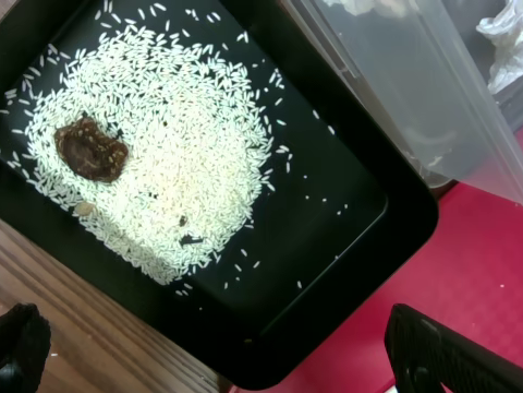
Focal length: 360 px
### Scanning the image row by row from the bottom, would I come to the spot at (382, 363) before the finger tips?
Yes.

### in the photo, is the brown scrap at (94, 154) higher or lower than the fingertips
Higher.

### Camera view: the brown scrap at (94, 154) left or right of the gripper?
Left.

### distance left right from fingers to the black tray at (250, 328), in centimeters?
2.6cm right.

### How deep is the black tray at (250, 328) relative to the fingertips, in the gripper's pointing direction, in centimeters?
13.7cm.

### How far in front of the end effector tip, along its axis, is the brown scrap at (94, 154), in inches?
4.9in.

